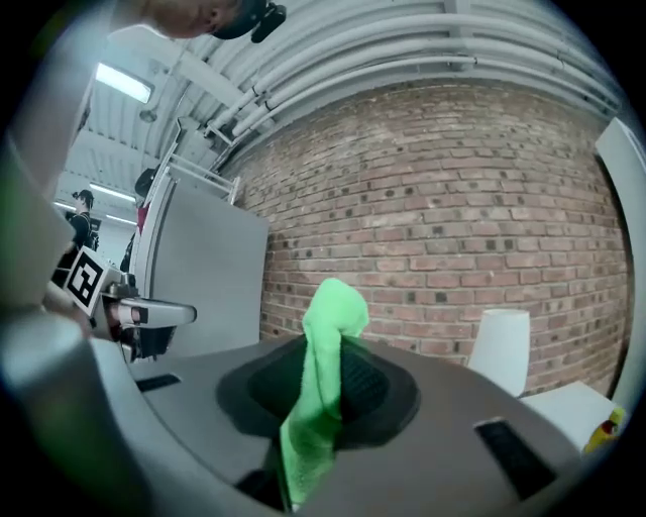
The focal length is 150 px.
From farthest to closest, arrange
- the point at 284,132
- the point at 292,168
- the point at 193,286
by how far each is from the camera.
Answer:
the point at 284,132
the point at 292,168
the point at 193,286

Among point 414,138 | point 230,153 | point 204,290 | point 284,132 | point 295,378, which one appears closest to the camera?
point 295,378

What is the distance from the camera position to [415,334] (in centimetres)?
46.2

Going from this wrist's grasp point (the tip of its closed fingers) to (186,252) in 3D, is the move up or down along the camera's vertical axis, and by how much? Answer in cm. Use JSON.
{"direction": "up", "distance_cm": 7.4}

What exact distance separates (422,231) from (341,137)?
73.1 cm

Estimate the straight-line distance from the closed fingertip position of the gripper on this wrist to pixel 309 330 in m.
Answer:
0.005

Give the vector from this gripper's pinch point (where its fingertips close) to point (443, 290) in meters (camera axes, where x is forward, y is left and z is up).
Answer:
(0.339, -0.419, -0.057)

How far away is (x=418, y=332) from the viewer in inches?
18.06

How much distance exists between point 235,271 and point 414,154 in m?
0.970

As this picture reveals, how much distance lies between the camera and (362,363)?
0.071 meters

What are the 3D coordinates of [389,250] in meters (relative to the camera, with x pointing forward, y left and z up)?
(0.558, -0.246, 0.030)

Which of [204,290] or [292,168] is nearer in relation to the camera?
[204,290]

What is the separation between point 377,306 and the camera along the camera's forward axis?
0.545m

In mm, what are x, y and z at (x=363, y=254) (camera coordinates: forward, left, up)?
(601, -157, 15)

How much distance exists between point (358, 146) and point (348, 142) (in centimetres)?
8.3

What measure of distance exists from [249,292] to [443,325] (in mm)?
822

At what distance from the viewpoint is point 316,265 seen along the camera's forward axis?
27.48 inches

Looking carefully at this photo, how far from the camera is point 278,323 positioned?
75.6cm

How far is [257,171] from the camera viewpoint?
1144 mm

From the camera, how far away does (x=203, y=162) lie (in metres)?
1.449

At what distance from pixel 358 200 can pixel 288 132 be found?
1.033 meters

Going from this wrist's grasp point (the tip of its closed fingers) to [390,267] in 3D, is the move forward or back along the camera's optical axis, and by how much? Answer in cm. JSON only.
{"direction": "forward", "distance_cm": 44.0}

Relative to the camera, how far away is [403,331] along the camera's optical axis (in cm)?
48.4

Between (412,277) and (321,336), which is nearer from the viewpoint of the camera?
(321,336)

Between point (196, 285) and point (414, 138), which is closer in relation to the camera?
point (196, 285)

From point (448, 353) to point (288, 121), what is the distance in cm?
193.1

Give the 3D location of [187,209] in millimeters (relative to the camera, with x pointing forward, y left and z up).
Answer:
(431, 503, 180)
